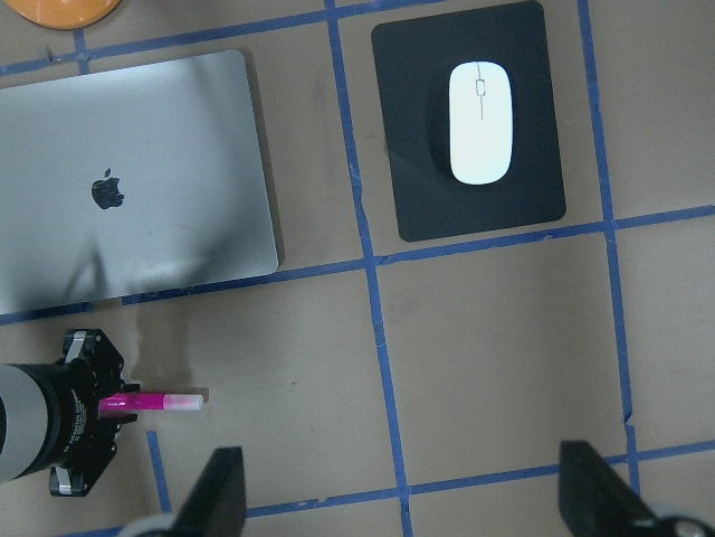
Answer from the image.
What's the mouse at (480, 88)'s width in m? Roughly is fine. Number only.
0.06
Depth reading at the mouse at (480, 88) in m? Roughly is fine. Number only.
0.47
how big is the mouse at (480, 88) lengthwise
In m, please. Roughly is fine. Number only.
0.11
